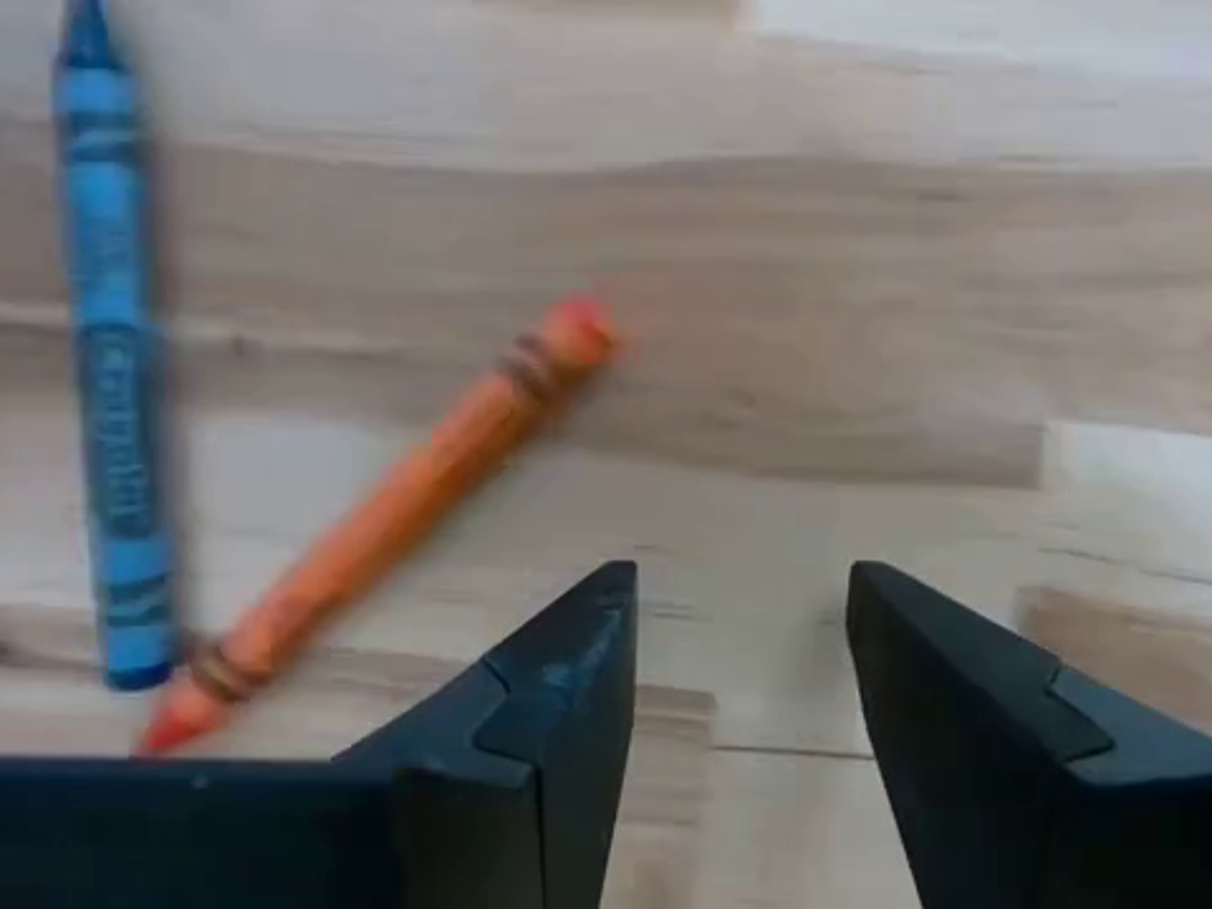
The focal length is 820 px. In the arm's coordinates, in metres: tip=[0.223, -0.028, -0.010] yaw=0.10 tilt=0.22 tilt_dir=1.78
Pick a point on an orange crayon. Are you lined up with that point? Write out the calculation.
Orange crayon: at (385, 516)
Where the gripper would land: (752, 593)
Offset right in the picture ≈ -0.051 m
Offset up in the picture ≈ 0.011 m
Picture right, in the arm's axes = (cos(yaw), sin(yaw)) = (cos(0.10), sin(0.10)) = (0.995, 0.100)
Picture up, in the arm's axes = (-sin(yaw), cos(yaw)) = (-0.100, 0.995)
Move = offset right · picture right + offset up · picture up = -0.051 · (0.995, 0.100) + 0.011 · (-0.100, 0.995) = (-0.052, 0.006) m
Goal = tip + move = (0.223, -0.028) + (-0.052, 0.006) = (0.171, -0.022) m
Length of the move = √((-0.052)² + 0.006²) = 0.052 m
Lined up (within 0.02 m)? 0.052 ≥ 0.02, so no
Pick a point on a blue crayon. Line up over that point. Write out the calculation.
Blue crayon: at (107, 380)
Where the gripper would land: (752, 593)
Offset right in the picture ≈ -0.087 m
Offset up in the picture ≈ 0.031 m
Picture right, in the arm's axes = (cos(yaw), sin(yaw)) = (cos(0.10), sin(0.10)) = (0.995, 0.100)
Picture up, in the arm's axes = (-sin(yaw), cos(yaw)) = (-0.100, 0.995)
Move = offset right · picture right + offset up · picture up = -0.087 · (0.995, 0.100) + 0.031 · (-0.100, 0.995) = (-0.090, 0.022) m
Goal = tip + move = (0.223, -0.028) + (-0.090, 0.022) = (0.133, -0.006) m
Length of the move = √((-0.090)² + 0.022²) = 0.093 m
Lined up already (within 0.02 m)? 0.093 ≥ 0.02, so no
